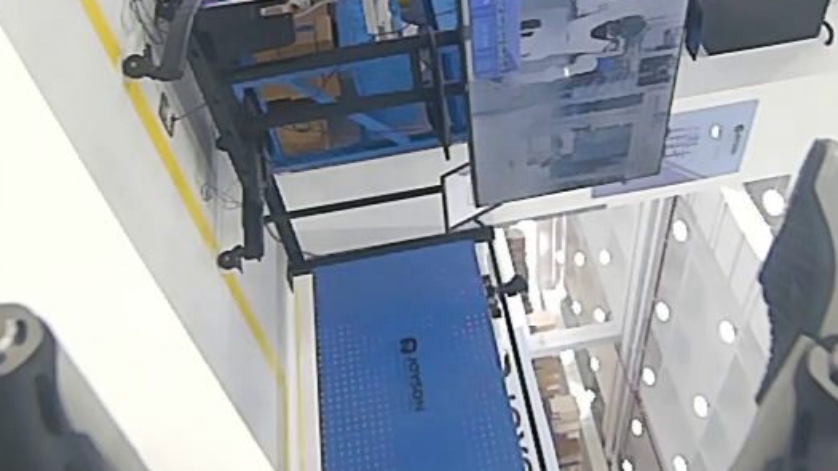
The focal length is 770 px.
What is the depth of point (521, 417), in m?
3.590
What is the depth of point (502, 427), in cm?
354.6
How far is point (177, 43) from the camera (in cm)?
229.9
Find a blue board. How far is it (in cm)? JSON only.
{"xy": [412, 404], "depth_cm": 367.4}
